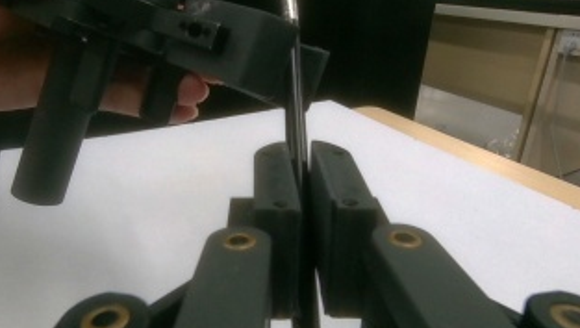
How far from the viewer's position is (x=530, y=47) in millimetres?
1519

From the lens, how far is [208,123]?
56.7cm

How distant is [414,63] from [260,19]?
137.3 cm

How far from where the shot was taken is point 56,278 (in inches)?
11.17

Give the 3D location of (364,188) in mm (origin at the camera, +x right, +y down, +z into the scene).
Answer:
(15, 5, 86)

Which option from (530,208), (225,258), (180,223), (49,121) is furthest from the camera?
(530,208)

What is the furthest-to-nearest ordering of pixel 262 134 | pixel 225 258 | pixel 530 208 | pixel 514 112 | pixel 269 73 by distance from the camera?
pixel 514 112 → pixel 262 134 → pixel 530 208 → pixel 269 73 → pixel 225 258

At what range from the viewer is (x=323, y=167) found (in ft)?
0.308

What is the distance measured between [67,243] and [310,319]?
0.979ft

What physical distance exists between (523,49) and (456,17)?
31.8 cm

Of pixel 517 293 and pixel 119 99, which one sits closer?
pixel 119 99

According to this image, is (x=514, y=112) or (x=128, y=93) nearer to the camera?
(x=128, y=93)

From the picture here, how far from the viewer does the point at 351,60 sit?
132.5 cm

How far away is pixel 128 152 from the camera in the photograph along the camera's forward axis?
0.475 metres

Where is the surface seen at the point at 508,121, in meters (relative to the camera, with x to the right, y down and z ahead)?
(1.213, -0.240, 2.316)

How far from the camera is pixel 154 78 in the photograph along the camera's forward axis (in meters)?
0.199

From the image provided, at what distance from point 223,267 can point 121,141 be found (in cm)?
48.4

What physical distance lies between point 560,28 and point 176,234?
1580 mm

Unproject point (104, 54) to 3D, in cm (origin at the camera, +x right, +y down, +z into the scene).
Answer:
(-7.4, -4.4, 15.4)

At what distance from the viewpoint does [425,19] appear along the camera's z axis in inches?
52.07

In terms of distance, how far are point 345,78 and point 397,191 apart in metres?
0.983

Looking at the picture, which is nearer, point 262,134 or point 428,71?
point 262,134

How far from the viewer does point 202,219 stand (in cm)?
35.8
